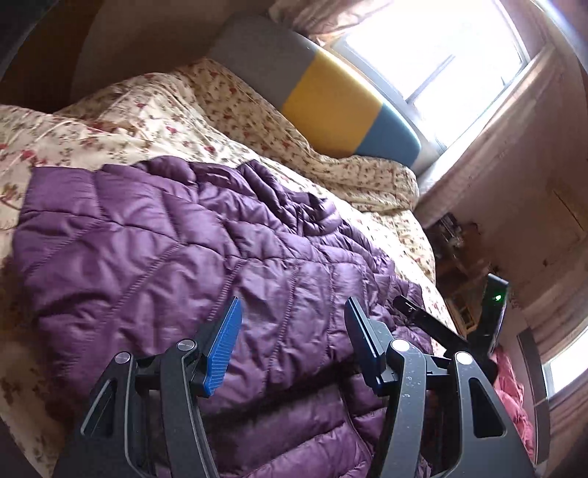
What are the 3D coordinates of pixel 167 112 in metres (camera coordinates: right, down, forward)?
(-0.294, -0.309, 0.398)

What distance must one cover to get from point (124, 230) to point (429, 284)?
2.477ft

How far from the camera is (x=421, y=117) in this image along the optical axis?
44.69 inches

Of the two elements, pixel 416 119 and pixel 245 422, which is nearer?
pixel 245 422

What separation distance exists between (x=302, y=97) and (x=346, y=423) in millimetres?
942

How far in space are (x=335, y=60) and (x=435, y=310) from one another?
97.8cm

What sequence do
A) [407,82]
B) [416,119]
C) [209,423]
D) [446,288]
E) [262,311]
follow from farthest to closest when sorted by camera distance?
[446,288] > [416,119] > [407,82] > [262,311] > [209,423]

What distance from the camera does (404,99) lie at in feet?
3.507

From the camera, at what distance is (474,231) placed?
1701 mm

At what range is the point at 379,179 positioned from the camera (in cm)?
103.4

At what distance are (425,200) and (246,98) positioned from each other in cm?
126.7

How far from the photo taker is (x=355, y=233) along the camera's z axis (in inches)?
15.13

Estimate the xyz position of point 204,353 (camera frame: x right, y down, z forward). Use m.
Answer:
(-0.032, 0.039, 0.071)

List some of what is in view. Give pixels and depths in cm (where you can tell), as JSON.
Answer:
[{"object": "cream floral-print duvet", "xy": [121, 110], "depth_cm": 29.2}, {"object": "green light", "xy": [498, 298]}]

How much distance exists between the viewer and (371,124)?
87.8 cm

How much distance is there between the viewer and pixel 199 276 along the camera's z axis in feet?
0.482

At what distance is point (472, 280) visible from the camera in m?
1.459

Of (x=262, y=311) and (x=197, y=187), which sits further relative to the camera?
(x=197, y=187)
